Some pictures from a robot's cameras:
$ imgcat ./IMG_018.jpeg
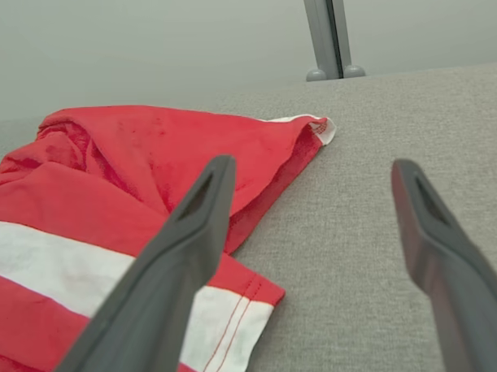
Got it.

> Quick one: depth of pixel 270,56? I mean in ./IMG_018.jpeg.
73.0 centimetres
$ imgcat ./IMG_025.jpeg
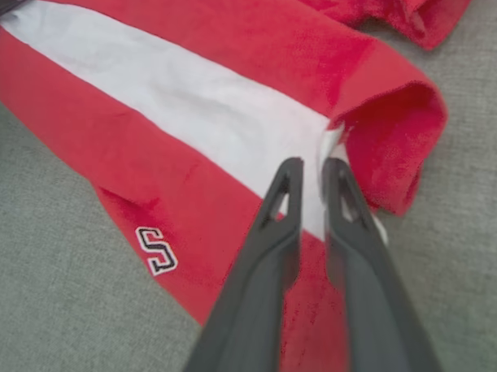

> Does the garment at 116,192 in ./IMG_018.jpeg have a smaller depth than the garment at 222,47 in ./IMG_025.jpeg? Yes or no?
No
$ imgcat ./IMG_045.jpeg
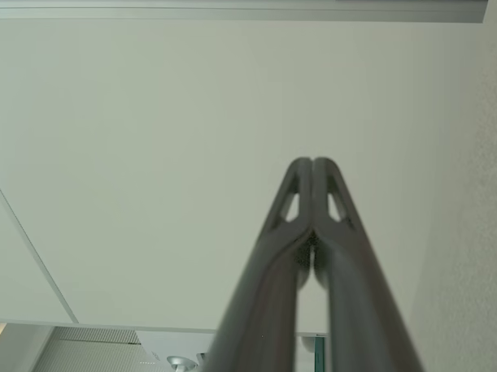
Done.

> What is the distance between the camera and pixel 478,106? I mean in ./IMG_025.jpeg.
12.5 centimetres
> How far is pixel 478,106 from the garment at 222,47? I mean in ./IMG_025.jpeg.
10.0 centimetres
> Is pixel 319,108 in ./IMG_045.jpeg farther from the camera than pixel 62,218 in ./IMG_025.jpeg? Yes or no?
Yes
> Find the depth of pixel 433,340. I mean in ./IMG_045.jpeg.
45.1 centimetres
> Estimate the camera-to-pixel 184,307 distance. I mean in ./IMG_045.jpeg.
126.4 centimetres
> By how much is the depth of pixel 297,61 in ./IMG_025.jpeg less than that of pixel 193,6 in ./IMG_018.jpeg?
56.6 centimetres
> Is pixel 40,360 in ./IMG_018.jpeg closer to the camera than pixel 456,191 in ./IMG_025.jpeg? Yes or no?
No
